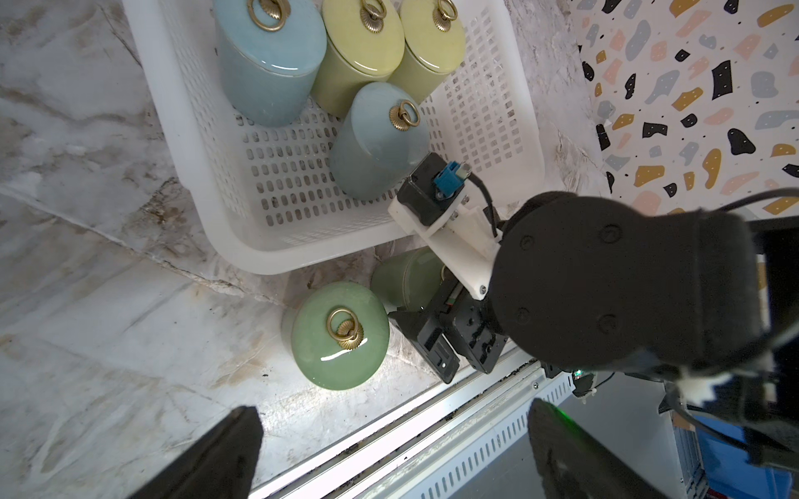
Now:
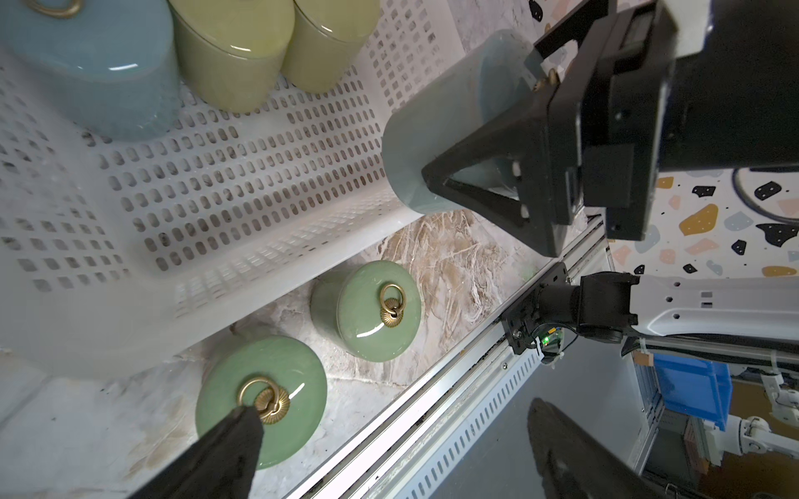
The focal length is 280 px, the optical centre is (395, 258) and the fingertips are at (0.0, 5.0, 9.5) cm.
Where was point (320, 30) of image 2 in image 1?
[419, 61]
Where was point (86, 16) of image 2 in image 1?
[281, 33]
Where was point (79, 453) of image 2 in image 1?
[186, 356]
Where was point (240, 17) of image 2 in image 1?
[367, 46]
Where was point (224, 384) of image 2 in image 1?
[317, 309]
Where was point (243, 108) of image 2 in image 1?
[345, 114]
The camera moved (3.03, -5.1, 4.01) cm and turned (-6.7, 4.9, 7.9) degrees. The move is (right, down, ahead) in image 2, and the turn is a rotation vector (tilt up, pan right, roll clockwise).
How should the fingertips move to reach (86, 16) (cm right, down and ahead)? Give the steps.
In image 1: (281, 33)
Lens distortion: small
Corrected for the turn = (281, 33) rotated by (6.7, -4.9, -7.9) degrees = (199, -16)
Disparity in x = 199 − 86 = 113 px
Pixels from centre = 199 − 395 = -196 px
Depth = (focal length × move right − pixels from centre × move ahead) ÷ disparity = (280 × 3.03 − (-196) × 4.01) ÷ 113 = (848.4 − (-785.96)) ÷ 113 = 1634.36 ÷ 113 = 14.5 cm
Right of the camera ≈ -16.0 cm
Down from the camera ≈ -11.8 cm
From the fingertips = (right, down, depth) − fingertips = (-16.0, -11.8, 14.5) − (0.0, 5.0, 9.5) = (-16.0, -16.8, 5.0) cm
Between the fingers? no
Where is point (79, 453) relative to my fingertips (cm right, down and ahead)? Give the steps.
In image 1: (186, 356)
Lens distortion: small
Corrected for the turn = (186, 356) rotated by (6.7, -4.9, -7.9) degrees = (170, 356)
Disparity in y = 356 − 453 = -97 px
Pixels from centre = 356 − 258 = 98 px
Depth = (focal length × move down − pixels from centre × move ahead) ÷ disparity = (280 × (-5.1) − 98 × 4.01) ÷ (-97) = (-1428 − 392.98) ÷ (-97) = -1820.98 ÷ (-97) = 18.8 cm
Right of the camera ≈ -21.4 cm
Down from the camera ≈ 12.3 cm
From the fingertips = (right, down, depth) − fingertips = (-21.4, 12.3, 18.8) − (0.0, 5.0, 9.5) = (-21.4, 7.3, 9.3) cm
Between the fingers? no
